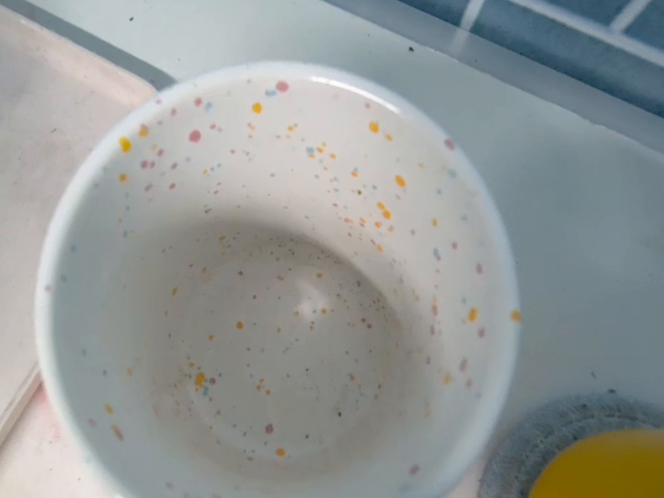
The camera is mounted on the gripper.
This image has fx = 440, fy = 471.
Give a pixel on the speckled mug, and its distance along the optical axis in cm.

x=277, y=310, 16.4 cm

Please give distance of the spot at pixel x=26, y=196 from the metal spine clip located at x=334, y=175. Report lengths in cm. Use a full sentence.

This photo doesn't show any metal spine clip.

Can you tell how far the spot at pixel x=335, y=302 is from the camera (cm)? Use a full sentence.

The range from the camera to the spot at pixel x=335, y=302 is 16.3 cm.

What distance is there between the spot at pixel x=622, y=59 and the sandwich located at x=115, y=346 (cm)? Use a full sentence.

I'd need a view that shows the sandwich, and this one doesn't.

